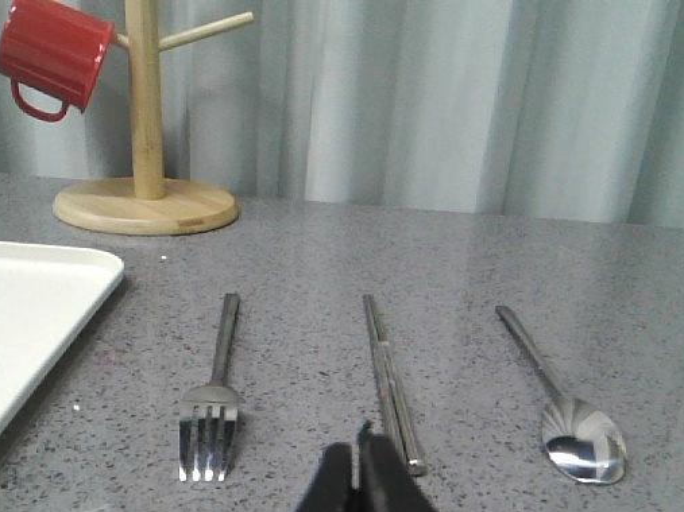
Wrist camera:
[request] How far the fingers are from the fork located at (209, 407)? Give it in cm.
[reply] Around 17.9 cm.
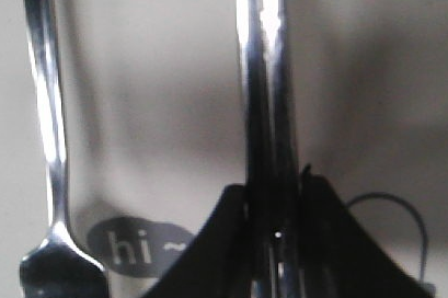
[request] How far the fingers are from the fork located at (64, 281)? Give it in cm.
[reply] Around 5.9 cm.
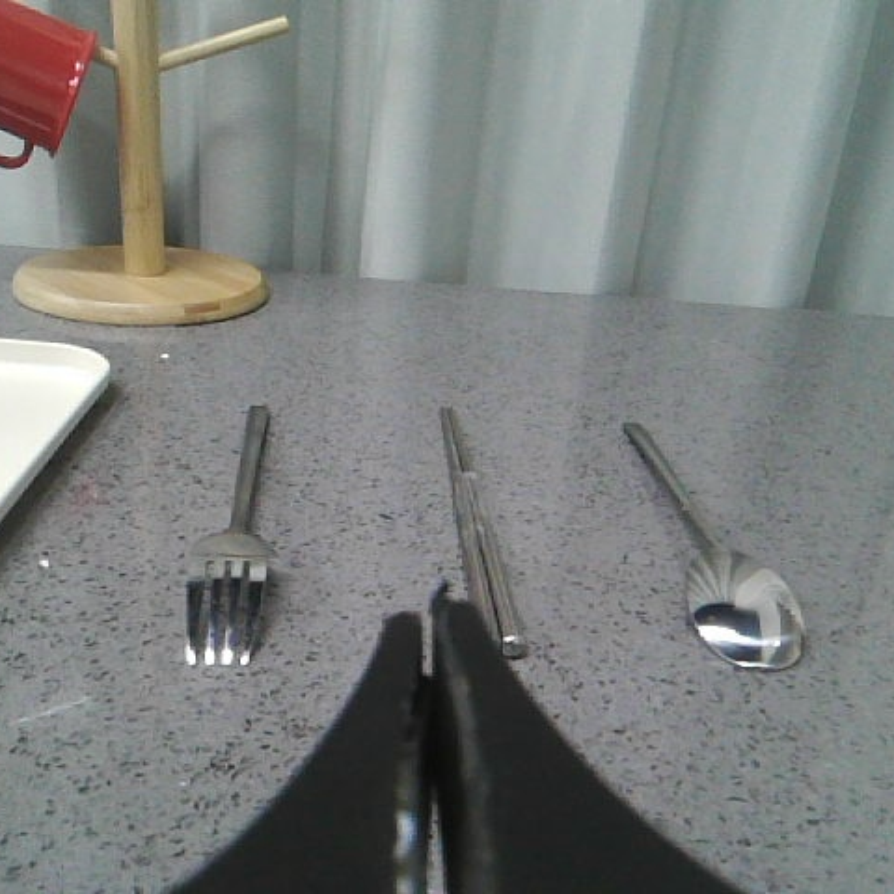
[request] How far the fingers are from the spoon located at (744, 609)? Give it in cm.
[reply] Around 20.8 cm.
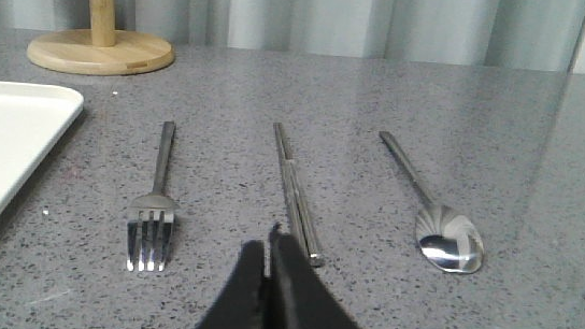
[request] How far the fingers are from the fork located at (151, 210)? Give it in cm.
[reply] Around 18.1 cm.
